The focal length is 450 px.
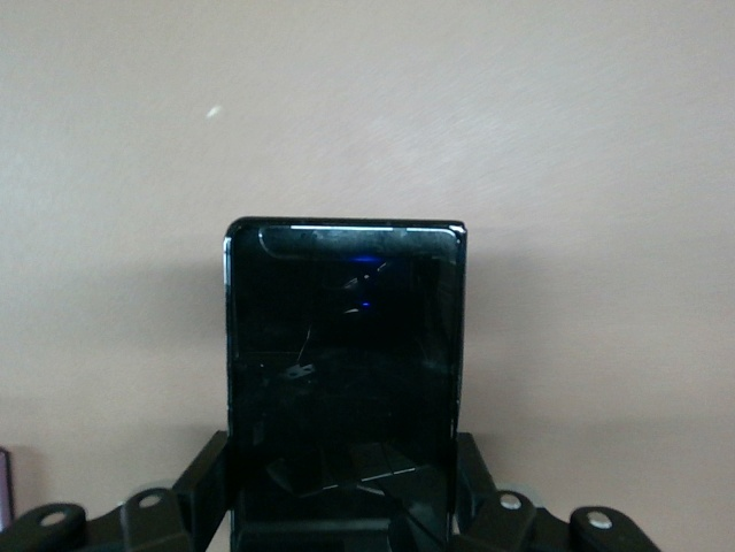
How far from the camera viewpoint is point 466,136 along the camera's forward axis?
5.97 inches

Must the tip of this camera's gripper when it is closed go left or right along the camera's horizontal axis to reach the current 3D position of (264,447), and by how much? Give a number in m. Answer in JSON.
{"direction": "left", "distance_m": 0.022}

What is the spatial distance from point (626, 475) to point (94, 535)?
6.79 inches

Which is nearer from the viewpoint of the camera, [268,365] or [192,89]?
[268,365]

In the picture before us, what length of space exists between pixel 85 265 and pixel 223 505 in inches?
3.91

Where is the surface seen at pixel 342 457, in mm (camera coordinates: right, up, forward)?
(-9, -53, 134)

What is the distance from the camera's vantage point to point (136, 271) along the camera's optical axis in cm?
16.3

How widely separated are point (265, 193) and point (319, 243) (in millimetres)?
43

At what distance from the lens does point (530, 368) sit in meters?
0.16

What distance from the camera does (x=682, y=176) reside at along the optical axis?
0.15 m

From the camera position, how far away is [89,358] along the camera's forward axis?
0.551ft

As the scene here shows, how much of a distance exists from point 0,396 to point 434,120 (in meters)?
0.19

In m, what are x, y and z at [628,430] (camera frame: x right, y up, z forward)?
(0.095, -0.055, 0.163)

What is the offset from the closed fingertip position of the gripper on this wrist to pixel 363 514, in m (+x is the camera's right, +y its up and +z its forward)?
(0.008, -0.009, -0.029)

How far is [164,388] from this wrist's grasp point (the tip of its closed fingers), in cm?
7.2

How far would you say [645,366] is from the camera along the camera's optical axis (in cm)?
16.0

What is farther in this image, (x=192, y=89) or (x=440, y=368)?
(x=192, y=89)

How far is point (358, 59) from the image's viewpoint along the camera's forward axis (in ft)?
0.49

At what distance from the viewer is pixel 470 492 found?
0.389 feet

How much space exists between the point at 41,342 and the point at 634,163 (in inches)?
8.86

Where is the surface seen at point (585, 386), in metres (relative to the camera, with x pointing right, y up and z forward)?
(0.078, -0.039, 0.162)

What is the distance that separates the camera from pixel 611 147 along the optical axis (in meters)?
0.15

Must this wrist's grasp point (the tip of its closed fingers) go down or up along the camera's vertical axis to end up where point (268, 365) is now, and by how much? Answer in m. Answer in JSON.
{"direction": "up", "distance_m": 0.037}

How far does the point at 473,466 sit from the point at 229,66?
0.15 metres

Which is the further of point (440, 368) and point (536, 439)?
point (536, 439)
